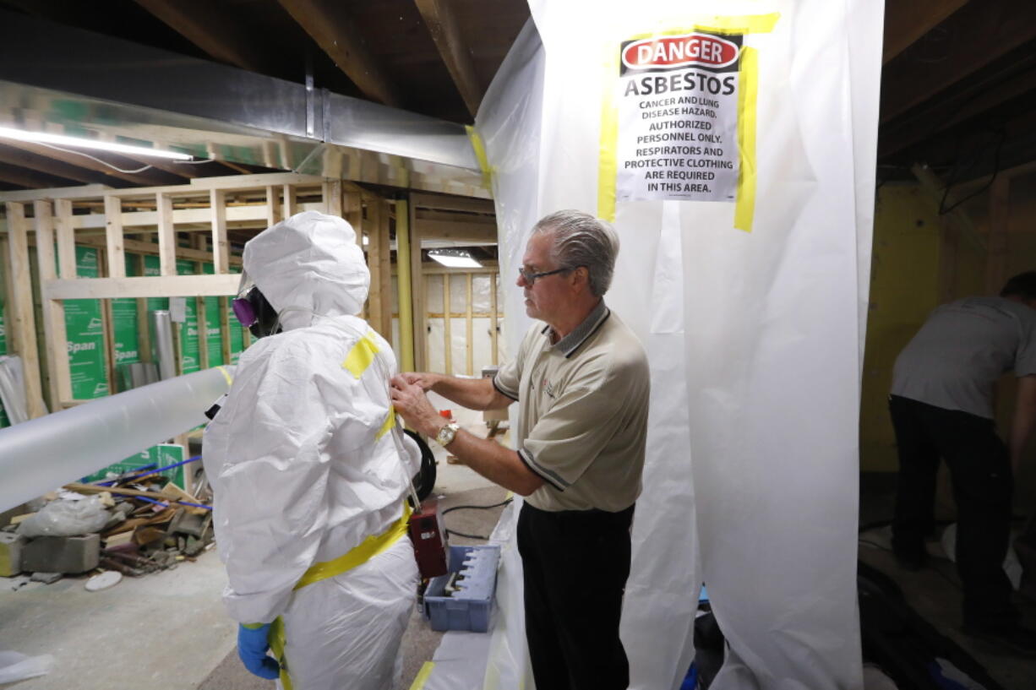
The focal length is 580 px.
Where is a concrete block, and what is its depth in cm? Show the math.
Pixel: (62, 554)
Edges: (22, 556), (100, 551)
Size in pixels = √((100 - 22)² + (556 - 551)²) = 78 px
Physical size ≈ 39.0 cm
Distance from the camera = focal length × physical size / size in pixels = 580 × 39.0 / 78 = 290.0 cm
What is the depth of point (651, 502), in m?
1.664
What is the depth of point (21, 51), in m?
1.678
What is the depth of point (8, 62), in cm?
166.6
